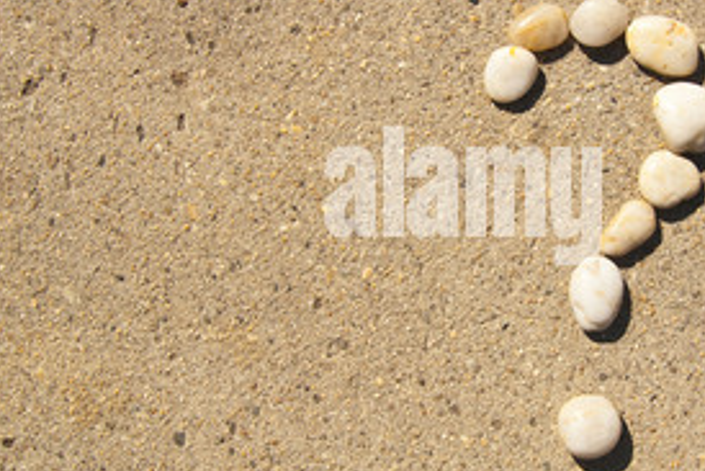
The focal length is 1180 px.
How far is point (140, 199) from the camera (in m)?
0.533
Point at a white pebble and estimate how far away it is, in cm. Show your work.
Position in the image: (595, 292)
Opposite edges: (593, 330), (598, 256)
Size in the image = sqrt((598 - 593)^2 + (330 - 256)^2) = 74 px
Real size: about 3.2 cm
Depth = focal length * real size / size in the image = 1180 * 3.2 / 74 = 51.0 cm
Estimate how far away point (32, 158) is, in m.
0.538
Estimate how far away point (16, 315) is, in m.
0.533
